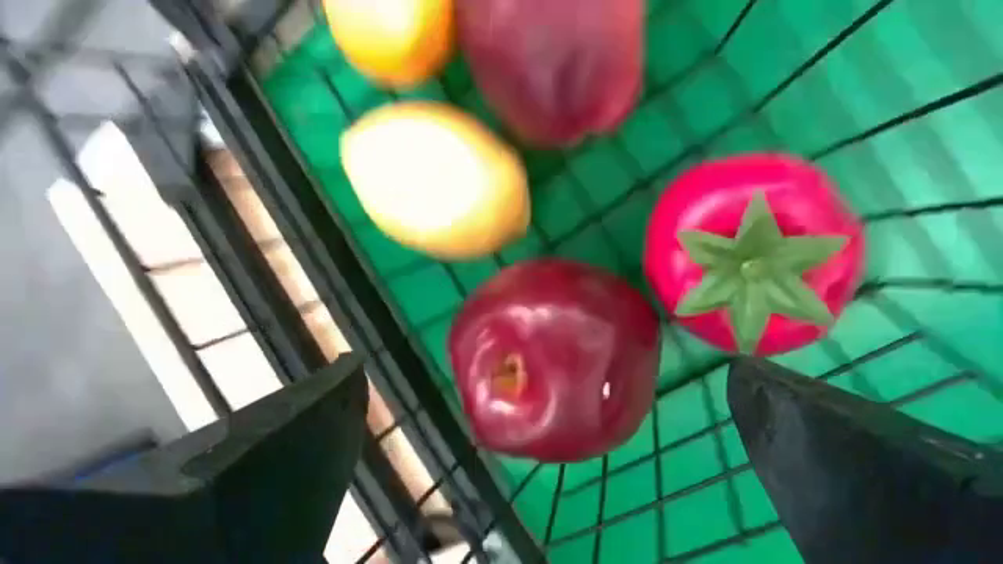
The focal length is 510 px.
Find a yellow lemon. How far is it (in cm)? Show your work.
Location: (436, 177)
Edge pixels: (348, 180), (527, 180)
Span in the image = 527 - 348 = 179 px
Actual span ≈ 6.9 cm
Distance from the camera = focal length · actual span / span in the image = 510 · 6.9 / 179 = 19.7 cm
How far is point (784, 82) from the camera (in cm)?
19.0
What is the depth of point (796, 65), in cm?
18.8
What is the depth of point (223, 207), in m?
0.277
